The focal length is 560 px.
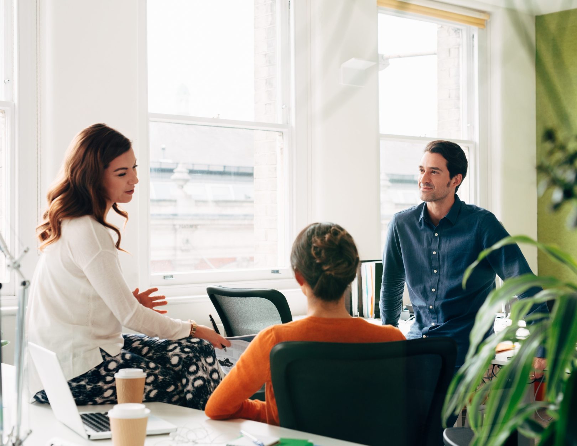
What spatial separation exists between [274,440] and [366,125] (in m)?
2.81

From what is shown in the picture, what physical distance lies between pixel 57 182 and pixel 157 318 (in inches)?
20.7

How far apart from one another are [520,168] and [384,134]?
347 cm

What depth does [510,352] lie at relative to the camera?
1176 millimetres

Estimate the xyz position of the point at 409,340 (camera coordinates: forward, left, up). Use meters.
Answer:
(1.04, -0.23, -0.22)

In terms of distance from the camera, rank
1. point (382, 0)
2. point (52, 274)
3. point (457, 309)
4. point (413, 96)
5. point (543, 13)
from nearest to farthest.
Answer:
point (543, 13), point (382, 0), point (52, 274), point (457, 309), point (413, 96)

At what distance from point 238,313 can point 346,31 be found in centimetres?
174

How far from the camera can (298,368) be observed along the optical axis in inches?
41.3

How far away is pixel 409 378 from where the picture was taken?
1069 mm

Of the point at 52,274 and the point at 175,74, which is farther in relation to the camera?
the point at 175,74

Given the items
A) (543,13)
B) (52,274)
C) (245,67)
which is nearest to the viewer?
(543,13)

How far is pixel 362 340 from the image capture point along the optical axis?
4.09 feet

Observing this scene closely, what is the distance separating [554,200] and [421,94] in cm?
381

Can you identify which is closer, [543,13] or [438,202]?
[543,13]

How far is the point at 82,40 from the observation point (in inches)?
104

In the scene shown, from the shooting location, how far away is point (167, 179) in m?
3.12

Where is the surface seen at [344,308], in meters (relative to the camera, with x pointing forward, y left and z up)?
(1.30, -0.13, -0.20)

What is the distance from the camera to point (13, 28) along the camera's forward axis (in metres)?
2.64

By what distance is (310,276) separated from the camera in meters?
1.31

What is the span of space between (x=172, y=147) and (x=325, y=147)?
0.94 metres

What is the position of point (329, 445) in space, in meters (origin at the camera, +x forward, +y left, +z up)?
(1.02, -0.07, -0.41)

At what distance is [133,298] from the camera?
1648 mm

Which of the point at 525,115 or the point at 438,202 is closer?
the point at 525,115
